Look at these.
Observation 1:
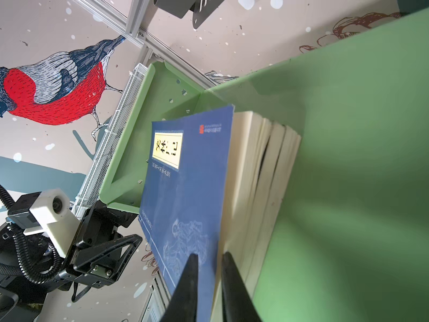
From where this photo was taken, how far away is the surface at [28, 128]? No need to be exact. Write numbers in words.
Forty-nine centimetres
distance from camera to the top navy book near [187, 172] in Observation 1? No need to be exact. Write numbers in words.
Thirteen centimetres
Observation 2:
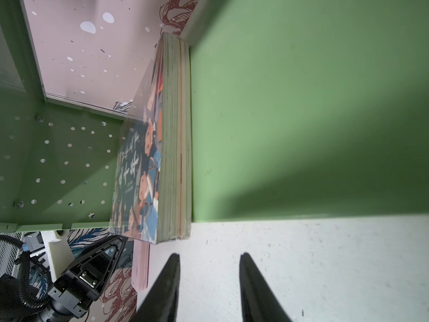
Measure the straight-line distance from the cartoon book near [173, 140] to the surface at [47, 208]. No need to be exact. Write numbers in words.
Twenty-seven centimetres
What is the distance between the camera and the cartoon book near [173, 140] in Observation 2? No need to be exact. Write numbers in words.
Fourteen centimetres
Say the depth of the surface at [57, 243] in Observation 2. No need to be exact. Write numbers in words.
Twenty-nine centimetres
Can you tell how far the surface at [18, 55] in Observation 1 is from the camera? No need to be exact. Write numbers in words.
Forty-six centimetres
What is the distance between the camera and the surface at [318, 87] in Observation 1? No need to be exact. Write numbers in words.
Thirteen centimetres
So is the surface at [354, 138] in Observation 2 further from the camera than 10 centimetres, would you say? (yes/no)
No
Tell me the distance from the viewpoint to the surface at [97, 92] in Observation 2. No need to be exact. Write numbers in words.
Sixty-two centimetres
